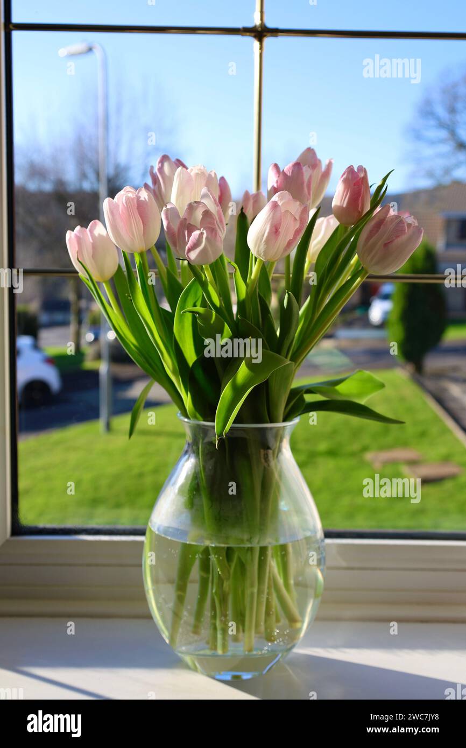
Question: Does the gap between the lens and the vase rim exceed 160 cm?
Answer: No

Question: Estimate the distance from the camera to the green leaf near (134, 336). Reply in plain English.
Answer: 92.3 cm from the camera.

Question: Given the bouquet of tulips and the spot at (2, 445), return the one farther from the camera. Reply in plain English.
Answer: The spot at (2, 445), by depth.

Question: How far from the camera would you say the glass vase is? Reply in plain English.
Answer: Maybe 87.6 cm.

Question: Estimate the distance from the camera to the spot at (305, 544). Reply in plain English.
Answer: Approximately 90.5 cm.

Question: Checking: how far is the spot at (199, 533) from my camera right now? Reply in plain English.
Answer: Maybe 88.3 cm.

